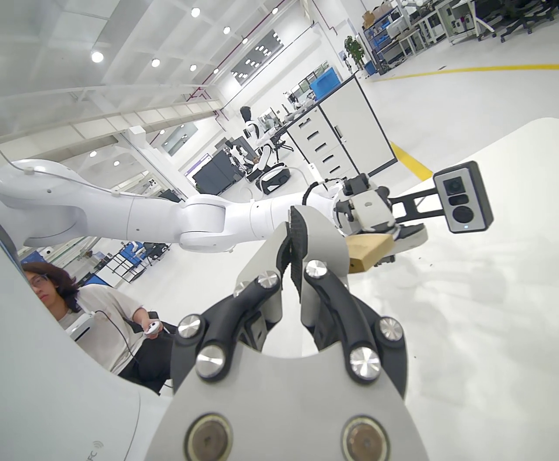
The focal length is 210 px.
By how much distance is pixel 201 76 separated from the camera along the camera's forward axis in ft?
18.291

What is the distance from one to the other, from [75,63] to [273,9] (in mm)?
4756

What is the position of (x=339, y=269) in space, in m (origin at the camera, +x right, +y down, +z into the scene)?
(0.027, 0.024, 0.097)

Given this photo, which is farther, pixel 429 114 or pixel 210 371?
pixel 429 114

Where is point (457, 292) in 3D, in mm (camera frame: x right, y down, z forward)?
(236, 99, 269)

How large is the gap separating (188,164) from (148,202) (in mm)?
5850

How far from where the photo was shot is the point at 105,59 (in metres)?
3.082

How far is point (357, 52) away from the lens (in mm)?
4886

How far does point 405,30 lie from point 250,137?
154.04 inches

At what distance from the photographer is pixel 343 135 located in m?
1.944

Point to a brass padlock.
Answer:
(369, 252)

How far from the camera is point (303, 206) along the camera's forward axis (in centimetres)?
12.6

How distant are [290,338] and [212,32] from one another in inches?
235.76

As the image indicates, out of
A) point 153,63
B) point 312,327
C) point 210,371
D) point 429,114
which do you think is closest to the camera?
point 210,371

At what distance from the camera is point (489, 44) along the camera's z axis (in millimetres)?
2652

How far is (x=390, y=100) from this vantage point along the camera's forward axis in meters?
3.537

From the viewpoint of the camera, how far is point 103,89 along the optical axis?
11.535 ft

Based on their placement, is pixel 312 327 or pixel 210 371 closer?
pixel 210 371
